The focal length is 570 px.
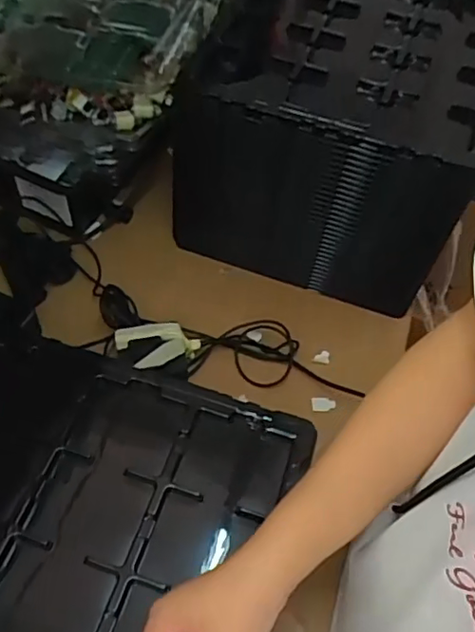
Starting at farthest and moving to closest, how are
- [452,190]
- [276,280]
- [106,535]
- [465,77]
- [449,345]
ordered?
[276,280]
[465,77]
[452,190]
[106,535]
[449,345]

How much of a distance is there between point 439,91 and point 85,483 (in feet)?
1.861

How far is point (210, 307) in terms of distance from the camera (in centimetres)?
75.6

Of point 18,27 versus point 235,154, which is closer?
point 235,154

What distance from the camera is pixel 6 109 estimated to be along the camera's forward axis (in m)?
0.704

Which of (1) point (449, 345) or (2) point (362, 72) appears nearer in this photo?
(1) point (449, 345)

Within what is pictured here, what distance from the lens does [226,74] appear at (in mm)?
638

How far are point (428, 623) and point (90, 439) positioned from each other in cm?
31.5

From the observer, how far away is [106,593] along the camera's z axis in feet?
1.418

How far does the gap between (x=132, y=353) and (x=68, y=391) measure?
0.122 m

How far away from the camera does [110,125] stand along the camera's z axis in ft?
2.271

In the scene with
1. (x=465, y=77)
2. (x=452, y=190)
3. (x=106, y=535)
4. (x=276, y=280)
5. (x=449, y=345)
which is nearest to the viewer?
(x=449, y=345)

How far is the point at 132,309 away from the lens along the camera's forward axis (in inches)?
27.96

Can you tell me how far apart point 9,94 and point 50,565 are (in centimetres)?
56.2

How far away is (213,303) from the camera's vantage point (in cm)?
75.7

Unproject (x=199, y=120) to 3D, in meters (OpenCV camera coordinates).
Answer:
(-0.041, -0.206, 0.623)

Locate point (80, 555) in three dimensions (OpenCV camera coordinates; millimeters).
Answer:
(-129, 197, 446)

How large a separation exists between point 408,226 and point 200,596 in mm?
502

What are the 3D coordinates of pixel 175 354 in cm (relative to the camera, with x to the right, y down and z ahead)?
(-7.2, 4.5, 65.3)

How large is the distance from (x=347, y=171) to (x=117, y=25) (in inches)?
13.91

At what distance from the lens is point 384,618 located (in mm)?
366

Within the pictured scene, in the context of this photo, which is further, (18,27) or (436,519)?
(18,27)

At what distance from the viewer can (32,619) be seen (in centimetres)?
41.3
